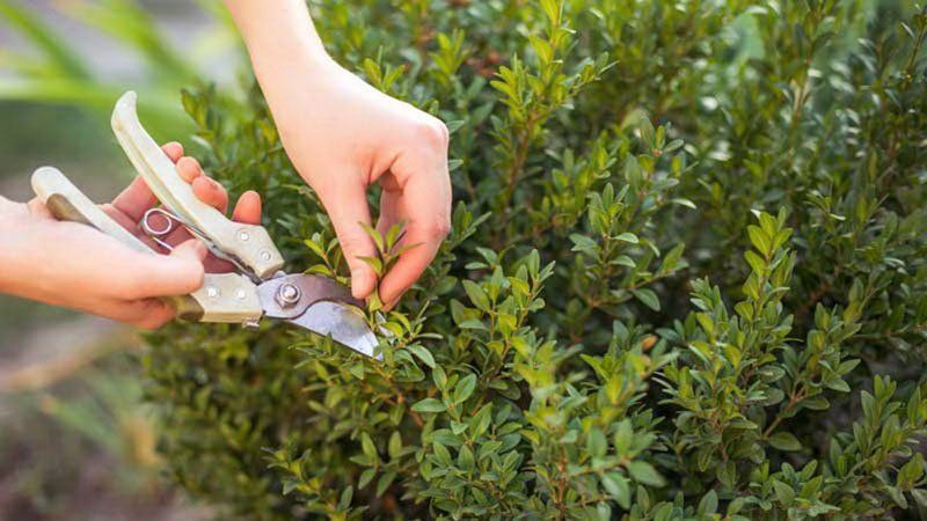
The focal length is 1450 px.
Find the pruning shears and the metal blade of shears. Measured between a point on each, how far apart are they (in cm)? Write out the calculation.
Pruning shears: at (223, 242), depth: about 71.2 cm
Metal blade of shears: at (318, 309), depth: about 70.2 cm
Gap across the image: about 5.8 cm
Depth gap = 71.2 - 70.2 = 1.0 cm
Total distance = sqrt(gap across the image^2 + depth gap^2) = sqrt(5.8^2 + 1.0^2) = 5.9 cm
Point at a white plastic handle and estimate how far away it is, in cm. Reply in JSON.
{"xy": [192, 306], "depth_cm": 68.5}
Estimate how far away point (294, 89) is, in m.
0.686
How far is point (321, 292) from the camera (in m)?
0.701
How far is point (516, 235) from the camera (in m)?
0.781
